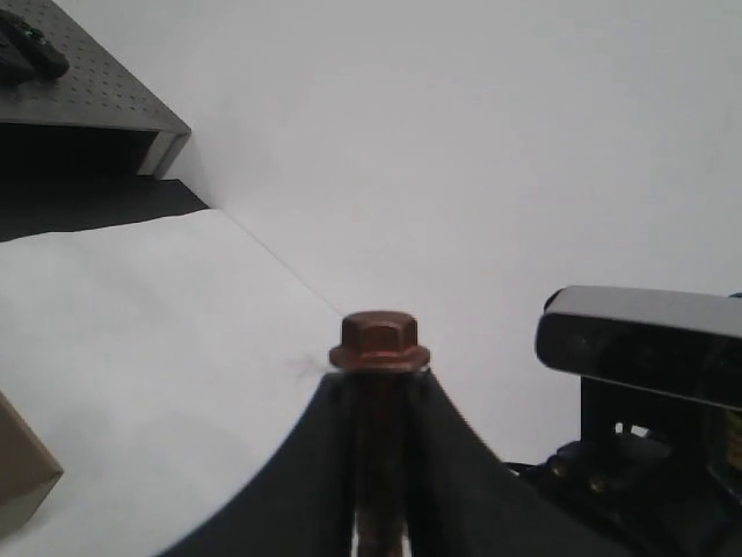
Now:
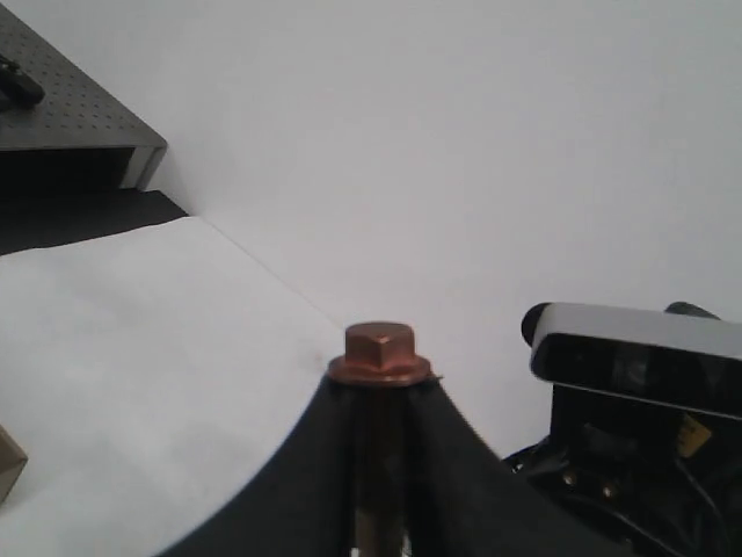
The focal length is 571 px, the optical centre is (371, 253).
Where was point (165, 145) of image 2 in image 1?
[188, 132]
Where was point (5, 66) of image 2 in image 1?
[28, 33]
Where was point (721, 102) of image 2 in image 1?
out of view
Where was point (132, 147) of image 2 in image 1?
[155, 132]
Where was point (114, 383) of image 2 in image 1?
[141, 385]
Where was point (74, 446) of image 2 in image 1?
[102, 455]
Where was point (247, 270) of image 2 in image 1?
[268, 270]
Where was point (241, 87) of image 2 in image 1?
[276, 76]
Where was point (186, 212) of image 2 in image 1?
[206, 204]
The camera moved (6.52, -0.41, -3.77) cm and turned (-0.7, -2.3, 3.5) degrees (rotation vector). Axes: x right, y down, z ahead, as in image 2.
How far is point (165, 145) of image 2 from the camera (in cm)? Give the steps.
Same point in image 1: (188, 132)
Lens distortion: small
Without the rotation = (188, 132) rotated by (0.7, 2.3, -3.5) degrees = (205, 137)
Shift in x = 205 - 165 = 40 px
Pixels from centre = 205 - 371 = -166 px
Depth = (focal length · move right - pixels from centre · move ahead) / shift = (571 · 6.52 - (-166) · (-3.77)) / 40 = (3722.92 - 625.82) / 40 = 3097.1 / 40 = 77.4 cm
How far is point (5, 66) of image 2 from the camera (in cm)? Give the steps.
Same point in image 1: (28, 33)
Lens distortion: small
Without the rotation = (28, 33) rotated by (0.7, 2.3, -3.5) degrees = (44, 50)
Shift in x = 44 - 5 = 39 px
Pixels from centre = 44 - 371 = -327 px
Depth = (focal length · move right - pixels from centre · move ahead) / shift = (571 · 6.52 - (-327) · (-3.77)) / 39 = (3722.92 - 1232.79) / 39 = 2490.13 / 39 = 63.8 cm
